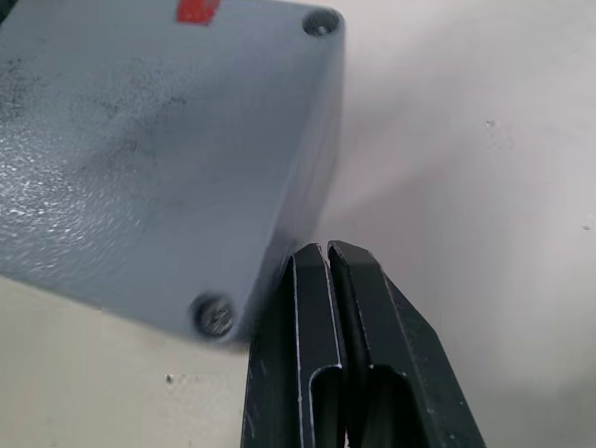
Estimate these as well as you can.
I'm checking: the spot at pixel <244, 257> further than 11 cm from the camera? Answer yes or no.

no

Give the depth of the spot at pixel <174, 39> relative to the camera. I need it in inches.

Estimated at 3.4 in.

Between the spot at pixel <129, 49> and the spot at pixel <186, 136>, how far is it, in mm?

It comes to 27 mm.

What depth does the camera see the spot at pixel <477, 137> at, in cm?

Approximately 14.0 cm.

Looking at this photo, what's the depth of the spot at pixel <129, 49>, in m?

It's about 0.086 m away.

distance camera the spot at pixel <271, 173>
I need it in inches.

2.9 in.

